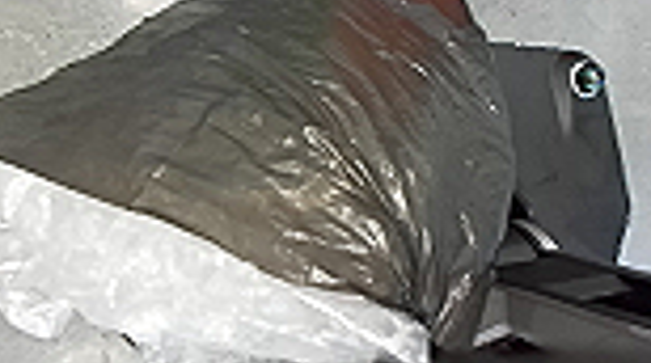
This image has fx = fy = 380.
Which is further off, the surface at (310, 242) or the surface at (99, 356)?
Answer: the surface at (99, 356)
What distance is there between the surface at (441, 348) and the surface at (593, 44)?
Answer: 1.128 m
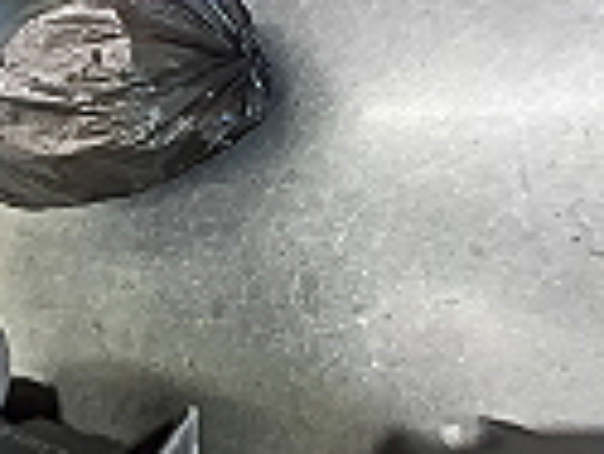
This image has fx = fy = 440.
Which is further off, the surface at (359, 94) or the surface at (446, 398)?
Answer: the surface at (359, 94)
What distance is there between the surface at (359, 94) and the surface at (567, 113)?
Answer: 0.175 m
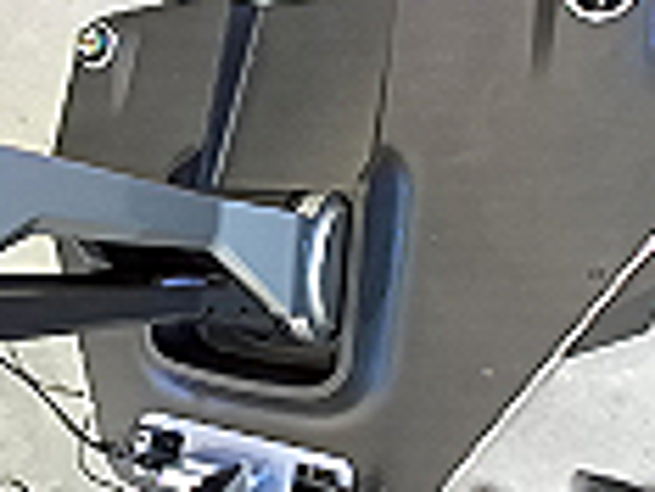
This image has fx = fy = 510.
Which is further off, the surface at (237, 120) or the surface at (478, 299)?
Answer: the surface at (237, 120)
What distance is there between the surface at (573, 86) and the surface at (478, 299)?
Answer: 0.186 m
